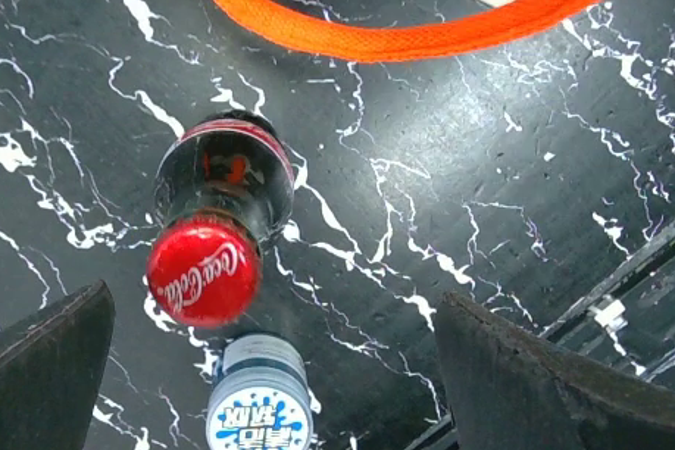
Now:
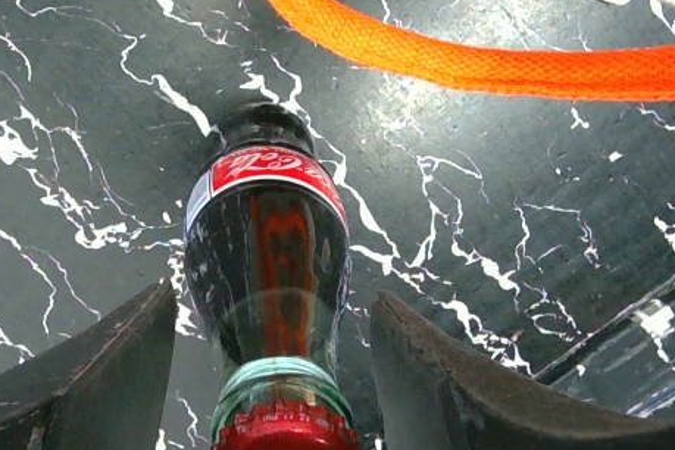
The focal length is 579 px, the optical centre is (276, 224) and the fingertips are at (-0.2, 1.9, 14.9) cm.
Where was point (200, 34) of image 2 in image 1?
[176, 55]
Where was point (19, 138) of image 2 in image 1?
[20, 148]
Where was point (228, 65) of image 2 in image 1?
[201, 81]
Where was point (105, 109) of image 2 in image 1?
[95, 121]
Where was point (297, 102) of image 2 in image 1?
[261, 112]
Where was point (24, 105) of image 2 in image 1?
[25, 119]
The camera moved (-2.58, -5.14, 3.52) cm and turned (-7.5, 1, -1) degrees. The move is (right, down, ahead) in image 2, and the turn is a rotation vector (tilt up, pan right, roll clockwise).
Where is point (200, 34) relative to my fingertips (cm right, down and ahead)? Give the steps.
Same point in image 1: (176, 55)
Lens distortion: small
Without the rotation = (176, 55) rotated by (7.5, -1, 1) degrees = (164, -34)
Shift in y = -34 - 34 = -68 px
Pixels from centre = -34 - 224 = -258 px
Depth = (focal length * move down - pixels from centre * move ahead) / shift = (579 * (-5.14) - (-258) * 3.52) / (-68) = (-2976.06 - (-908.16)) / (-68) = -2067.9 / (-68) = 30.4 cm
Right of the camera = (x - centre x) * depth / focal length = (200 - 276) * 30.4 / 579 = -4.0 cm
Down from the camera = (y - centre y) * depth / focal length = (34 - 224) * 30.4 / 579 = -10.0 cm
Offset = (right, down, depth) - fingertips = (-4.0, -10.0, 30.4) - (-0.2, 1.9, 14.9) = (-3.8, -11.9, 15.5) cm
If I closed now, would that point be between the fingertips? no
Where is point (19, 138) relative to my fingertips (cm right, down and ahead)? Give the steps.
Same point in image 1: (20, 148)
Lens distortion: small
Without the rotation = (20, 148) rotated by (7.5, -1, 1) degrees = (3, 63)
Shift in y = 63 - 138 = -75 px
Pixels from centre = 63 - 224 = -161 px
Depth = (focal length * move down - pixels from centre * move ahead) / shift = (579 * (-5.14) - (-161) * 3.52) / (-75) = (-2976.06 - (-566.72)) / (-75) = -2409.34 / (-75) = 32.1 cm
Right of the camera = (x - centre x) * depth / focal length = (19 - 276) * 32.1 / 579 = -14.2 cm
Down from the camera = (y - centre y) * depth / focal length = (138 - 224) * 32.1 / 579 = -4.8 cm
Offset = (right, down, depth) - fingertips = (-14.2, -4.8, 32.1) - (-0.2, 1.9, 14.9) = (-14.0, -6.7, 17.2) cm
If I closed now, would that point be between the fingertips? no
